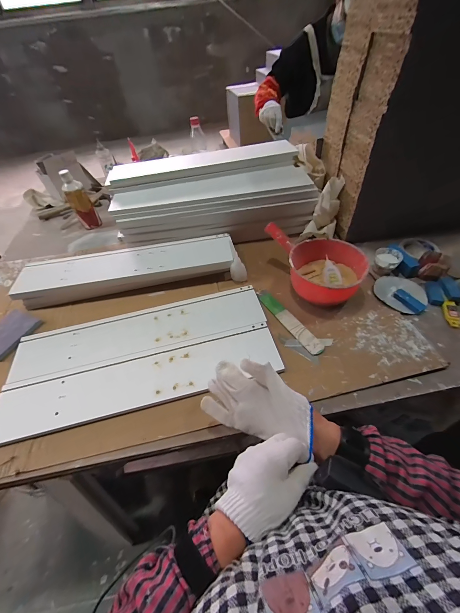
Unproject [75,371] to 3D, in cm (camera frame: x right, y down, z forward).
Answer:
(-32.5, 13.7, 54.2)

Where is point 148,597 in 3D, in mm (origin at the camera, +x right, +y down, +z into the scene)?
(-72, 257, 228)

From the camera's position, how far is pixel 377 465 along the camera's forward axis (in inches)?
12.06

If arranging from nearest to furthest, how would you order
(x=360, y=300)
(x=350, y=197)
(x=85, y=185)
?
(x=360, y=300) → (x=350, y=197) → (x=85, y=185)

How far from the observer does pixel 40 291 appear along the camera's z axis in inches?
25.80

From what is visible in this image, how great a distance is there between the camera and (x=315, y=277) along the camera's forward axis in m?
0.652

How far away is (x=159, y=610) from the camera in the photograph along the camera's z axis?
22.3 cm

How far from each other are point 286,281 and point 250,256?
149 mm

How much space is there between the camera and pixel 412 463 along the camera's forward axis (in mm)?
310

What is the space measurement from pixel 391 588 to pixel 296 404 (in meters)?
0.195

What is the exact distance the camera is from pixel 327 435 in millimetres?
333

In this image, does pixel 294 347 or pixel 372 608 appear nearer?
pixel 372 608

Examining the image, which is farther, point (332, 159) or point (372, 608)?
point (332, 159)

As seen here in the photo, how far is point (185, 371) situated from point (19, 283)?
0.522 m

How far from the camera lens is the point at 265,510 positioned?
27.3cm

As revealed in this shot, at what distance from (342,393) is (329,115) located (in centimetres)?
73.6

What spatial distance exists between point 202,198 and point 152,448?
0.723 m

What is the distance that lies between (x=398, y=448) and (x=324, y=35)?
1677 millimetres

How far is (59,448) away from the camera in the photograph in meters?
0.455

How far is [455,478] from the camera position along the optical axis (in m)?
0.302

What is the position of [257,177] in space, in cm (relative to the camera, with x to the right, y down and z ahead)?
(8.8, -41.2, 82.7)

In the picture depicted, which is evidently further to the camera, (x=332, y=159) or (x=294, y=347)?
(x=332, y=159)

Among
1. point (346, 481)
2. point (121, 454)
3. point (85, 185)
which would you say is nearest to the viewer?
point (346, 481)
